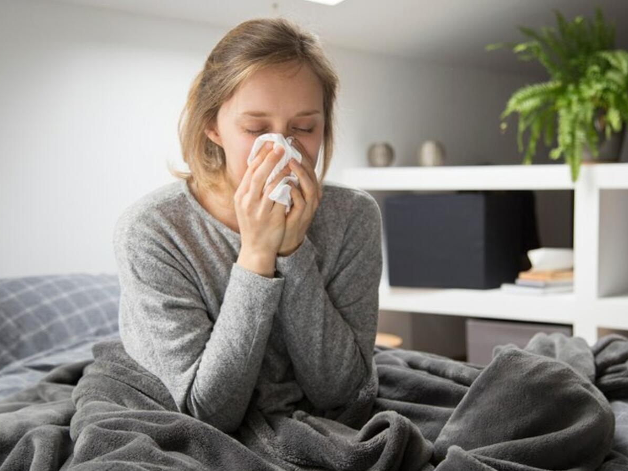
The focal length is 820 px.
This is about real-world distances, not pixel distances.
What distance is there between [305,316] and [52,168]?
61.2 inches

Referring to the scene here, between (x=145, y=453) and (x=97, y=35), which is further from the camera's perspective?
(x=97, y=35)

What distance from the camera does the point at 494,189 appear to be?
306 centimetres

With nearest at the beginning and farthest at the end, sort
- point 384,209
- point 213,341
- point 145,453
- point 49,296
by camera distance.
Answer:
1. point 145,453
2. point 213,341
3. point 49,296
4. point 384,209

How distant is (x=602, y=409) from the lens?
115cm

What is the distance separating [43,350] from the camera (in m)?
2.22

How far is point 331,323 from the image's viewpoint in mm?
1326

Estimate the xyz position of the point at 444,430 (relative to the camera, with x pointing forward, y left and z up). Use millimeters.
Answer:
(1181, -188, -282)

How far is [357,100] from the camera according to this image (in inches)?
138

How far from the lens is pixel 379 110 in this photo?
11.9 feet

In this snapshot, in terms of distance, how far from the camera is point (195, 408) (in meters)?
1.24

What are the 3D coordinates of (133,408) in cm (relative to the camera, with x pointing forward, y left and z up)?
(129, 28, -27)

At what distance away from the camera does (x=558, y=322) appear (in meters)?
2.86

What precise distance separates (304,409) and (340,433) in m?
0.17

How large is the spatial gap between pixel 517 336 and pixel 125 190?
1459 mm

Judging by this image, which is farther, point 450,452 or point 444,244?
point 444,244

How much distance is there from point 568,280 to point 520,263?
0.31 m

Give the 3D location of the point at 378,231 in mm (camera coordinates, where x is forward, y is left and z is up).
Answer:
(1504, -118, 7)

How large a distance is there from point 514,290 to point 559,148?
1.75 feet

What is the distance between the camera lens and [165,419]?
1132 mm

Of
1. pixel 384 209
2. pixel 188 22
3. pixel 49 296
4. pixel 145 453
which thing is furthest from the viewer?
pixel 384 209

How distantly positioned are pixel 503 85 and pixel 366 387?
318 cm

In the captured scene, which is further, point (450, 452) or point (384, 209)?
point (384, 209)
